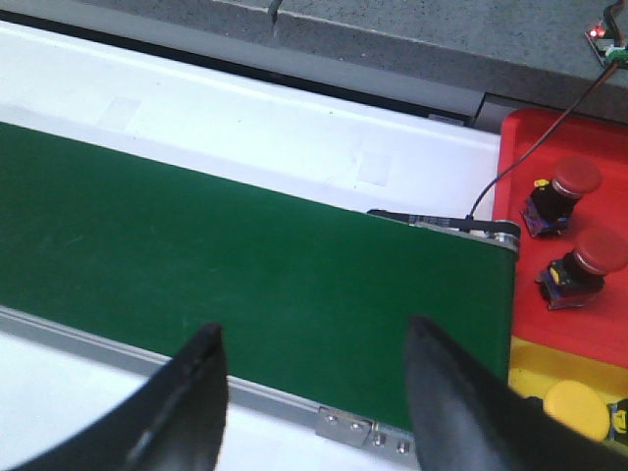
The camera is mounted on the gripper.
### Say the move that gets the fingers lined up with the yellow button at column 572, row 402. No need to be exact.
Move 15 centimetres to the right and 13 centimetres down to align with the yellow button at column 572, row 402.

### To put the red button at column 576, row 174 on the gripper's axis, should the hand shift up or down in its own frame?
For pointing at the red button at column 576, row 174, the required vertical shift in the gripper frame is down.

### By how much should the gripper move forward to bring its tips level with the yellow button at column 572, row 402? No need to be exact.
Looks like 14 centimetres.

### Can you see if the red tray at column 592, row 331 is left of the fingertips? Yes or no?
no

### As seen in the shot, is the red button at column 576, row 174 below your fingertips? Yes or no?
No.

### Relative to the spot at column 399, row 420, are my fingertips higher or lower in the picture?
The fingertips are higher in the picture.

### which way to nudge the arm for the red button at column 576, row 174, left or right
It's right for the red button at column 576, row 174.

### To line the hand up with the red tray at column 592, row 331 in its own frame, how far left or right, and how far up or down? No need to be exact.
To line the gripper up with the red tray at column 592, row 331 in its own frame, it should move 23 centimetres to the right and 15 centimetres down.

